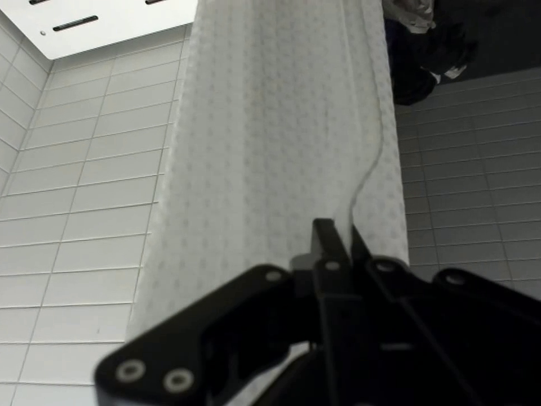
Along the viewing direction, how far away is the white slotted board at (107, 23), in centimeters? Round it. Approximately 115 cm
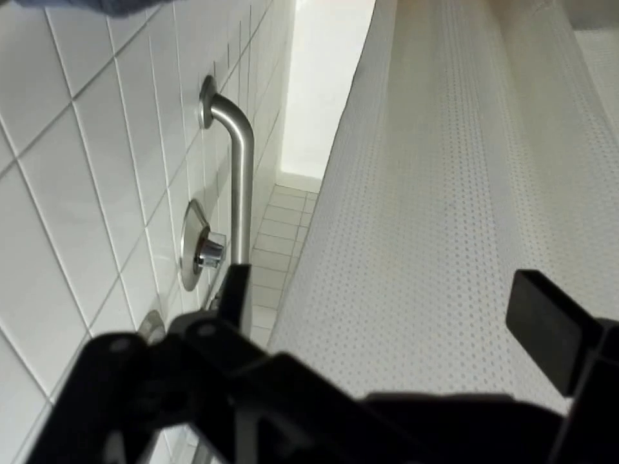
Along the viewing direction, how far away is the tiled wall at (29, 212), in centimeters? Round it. Approximately 34 cm
